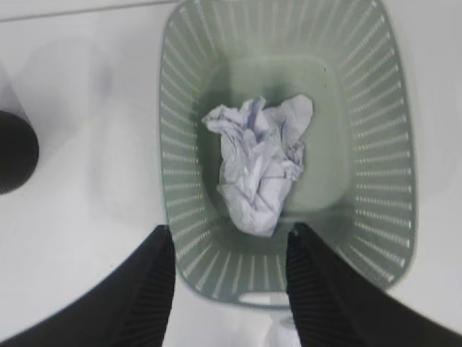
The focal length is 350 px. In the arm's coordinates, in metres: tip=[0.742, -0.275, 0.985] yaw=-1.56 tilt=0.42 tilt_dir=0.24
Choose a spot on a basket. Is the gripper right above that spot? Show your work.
Basket: pixel (180, 181)
Spot straight below the gripper: (244, 190)
Error right in the picture ≈ -0.047 m
Error up in the picture ≈ 0.008 m
Picture right, in the arm's axes = (cos(yaw), sin(yaw)) = (cos(-1.56), sin(-1.56)) = (0.011, -1.000)
Picture up, in the arm's axes = (-sin(yaw), cos(yaw)) = (1.000, 0.011)
Move = error right × picture right + error up × picture up = -0.047 × (0.011, -1.000) + 0.008 × (1.000, 0.011) = (0.007, 0.047) m
Target = tip + move = (0.742, -0.275) + (0.007, 0.047) = (0.749, -0.228) m
Length of the move = √(0.007² + 0.047²) = 0.048 m
Lined up (within 0.02 m)? 0.048 ≥ 0.02, so no
